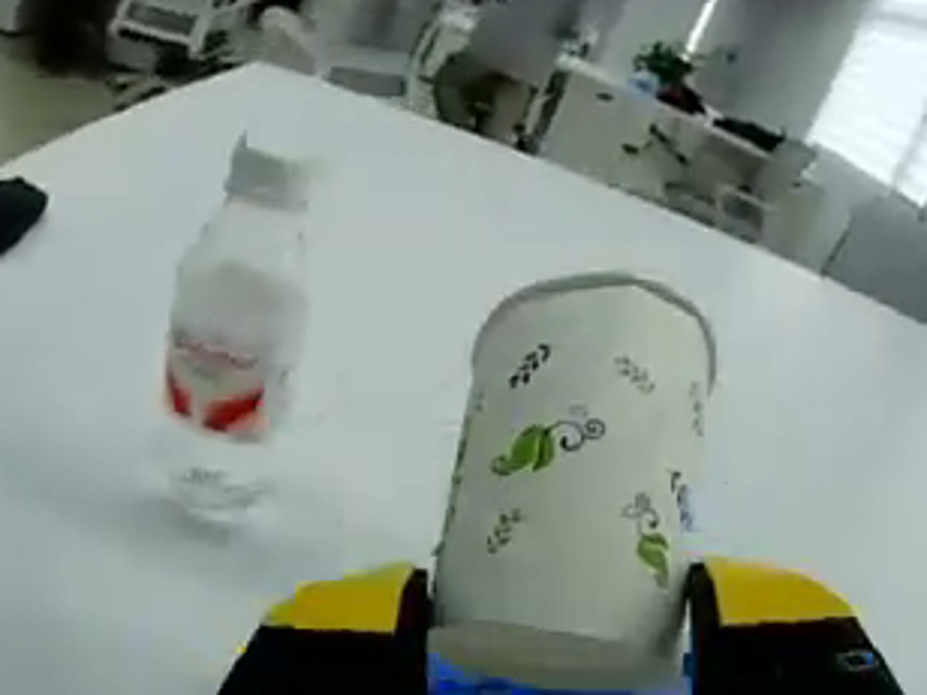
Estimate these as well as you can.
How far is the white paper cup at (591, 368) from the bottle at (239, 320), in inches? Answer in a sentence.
My estimate is 5.8 inches.
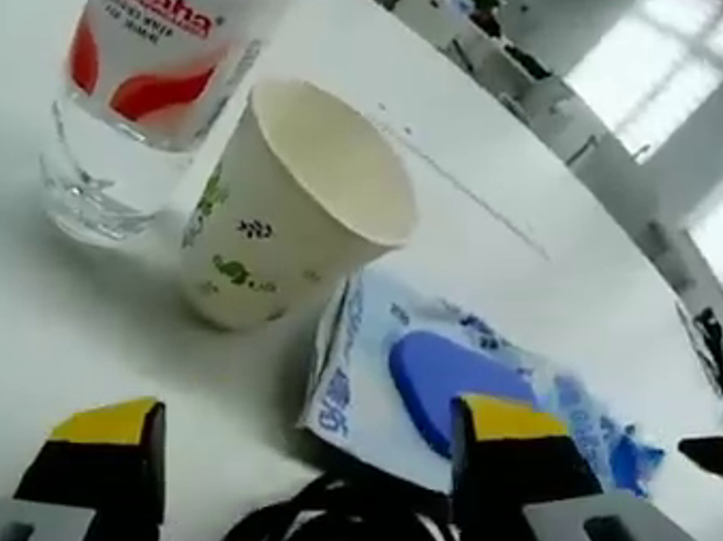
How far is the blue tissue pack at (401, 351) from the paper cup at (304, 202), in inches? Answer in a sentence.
My estimate is 4.7 inches.
